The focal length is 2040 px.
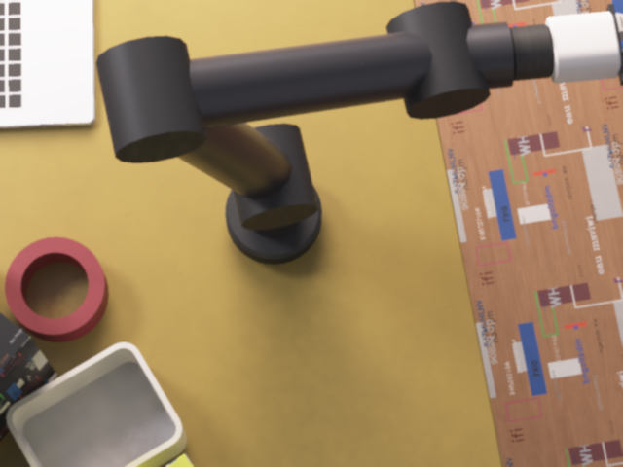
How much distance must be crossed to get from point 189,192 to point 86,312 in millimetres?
194

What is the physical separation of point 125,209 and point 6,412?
28.5cm

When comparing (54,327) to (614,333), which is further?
(614,333)

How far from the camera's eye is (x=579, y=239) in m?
3.088

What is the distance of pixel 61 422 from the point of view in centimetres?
228.8

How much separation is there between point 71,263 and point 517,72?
616 millimetres

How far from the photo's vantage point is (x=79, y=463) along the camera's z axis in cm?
227.7

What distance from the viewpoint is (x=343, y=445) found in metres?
2.285

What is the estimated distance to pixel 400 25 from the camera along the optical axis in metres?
1.982

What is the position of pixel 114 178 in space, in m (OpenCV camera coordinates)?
(-0.228, -0.064, 2.360)

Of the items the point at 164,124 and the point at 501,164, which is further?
the point at 501,164

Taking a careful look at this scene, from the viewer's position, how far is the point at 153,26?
2404 mm

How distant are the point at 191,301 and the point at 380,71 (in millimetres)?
500

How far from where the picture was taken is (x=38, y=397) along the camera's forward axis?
2219 mm

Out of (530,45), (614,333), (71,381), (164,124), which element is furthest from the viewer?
(614,333)

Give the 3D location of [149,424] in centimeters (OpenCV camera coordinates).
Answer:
(-18.2, 21.4, 228.7)

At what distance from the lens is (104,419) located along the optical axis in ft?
7.509
